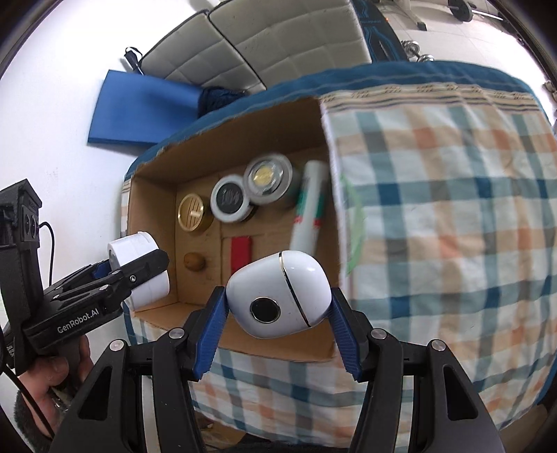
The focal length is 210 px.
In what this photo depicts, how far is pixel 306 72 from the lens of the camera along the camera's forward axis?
0.573 metres

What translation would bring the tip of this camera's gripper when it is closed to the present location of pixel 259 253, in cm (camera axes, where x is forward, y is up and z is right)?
(18.4, 1.2, -2.7)

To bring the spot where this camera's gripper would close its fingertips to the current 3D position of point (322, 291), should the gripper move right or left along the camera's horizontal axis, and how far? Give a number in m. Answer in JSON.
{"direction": "right", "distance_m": 0.021}

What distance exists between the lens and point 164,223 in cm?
36.9

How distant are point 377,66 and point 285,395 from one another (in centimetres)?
54.9

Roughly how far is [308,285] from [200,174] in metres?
0.324

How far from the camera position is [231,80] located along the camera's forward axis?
0.686m

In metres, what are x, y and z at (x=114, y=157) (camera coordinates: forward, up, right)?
(0.541, 0.272, -0.555)

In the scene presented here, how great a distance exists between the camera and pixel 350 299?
0.256 metres

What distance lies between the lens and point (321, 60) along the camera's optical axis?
51.7cm

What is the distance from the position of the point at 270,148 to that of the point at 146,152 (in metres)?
0.428

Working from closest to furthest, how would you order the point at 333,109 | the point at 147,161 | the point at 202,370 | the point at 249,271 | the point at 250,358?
the point at 202,370 → the point at 249,271 → the point at 333,109 → the point at 250,358 → the point at 147,161

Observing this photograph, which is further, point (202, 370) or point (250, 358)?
point (250, 358)

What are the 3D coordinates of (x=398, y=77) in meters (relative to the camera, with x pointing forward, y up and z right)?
(0.216, 0.239, 0.183)

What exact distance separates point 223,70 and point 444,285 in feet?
3.011

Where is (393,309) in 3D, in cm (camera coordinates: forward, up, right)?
(23.0, -9.1, 14.7)

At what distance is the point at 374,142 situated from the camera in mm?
245

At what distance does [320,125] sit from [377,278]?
7.77 inches

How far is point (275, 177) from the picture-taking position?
9.59 inches

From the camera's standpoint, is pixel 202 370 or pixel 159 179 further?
pixel 159 179

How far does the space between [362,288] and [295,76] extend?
0.713 metres

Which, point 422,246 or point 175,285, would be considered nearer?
point 422,246

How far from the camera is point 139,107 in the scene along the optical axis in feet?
1.754

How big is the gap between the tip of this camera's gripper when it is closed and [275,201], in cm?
14.5

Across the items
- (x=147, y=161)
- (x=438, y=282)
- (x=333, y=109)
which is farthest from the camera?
(x=147, y=161)

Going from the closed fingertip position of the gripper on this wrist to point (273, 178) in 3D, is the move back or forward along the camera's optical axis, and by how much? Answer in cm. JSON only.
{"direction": "forward", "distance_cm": 11.5}

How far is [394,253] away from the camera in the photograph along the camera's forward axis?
235 mm
